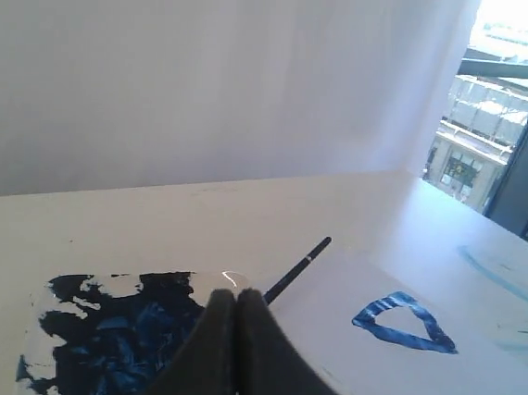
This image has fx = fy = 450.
- How far is the plate seen at (x=103, y=333) from the end effector fingertips? Reply in plain English.
- The plate seen at (x=103, y=333) sits 13.9 in from the gripper's fingertips.
